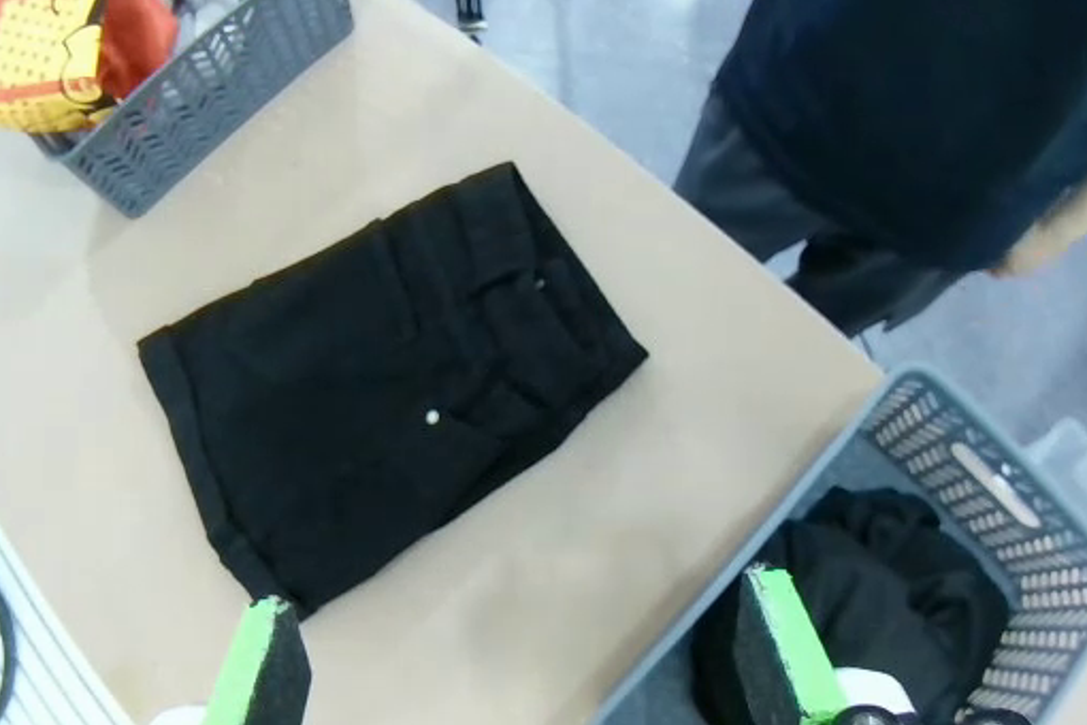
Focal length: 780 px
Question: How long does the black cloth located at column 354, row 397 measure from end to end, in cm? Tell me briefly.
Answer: Roughly 32.7 centimetres.

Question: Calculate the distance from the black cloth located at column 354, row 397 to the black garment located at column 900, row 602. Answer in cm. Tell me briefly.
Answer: Around 37.5 centimetres, point to point.

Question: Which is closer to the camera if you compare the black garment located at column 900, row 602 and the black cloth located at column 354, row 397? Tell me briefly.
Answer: That would be the black garment.

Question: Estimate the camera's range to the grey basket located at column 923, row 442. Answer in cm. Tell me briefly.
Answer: Close to 48.7 centimetres.

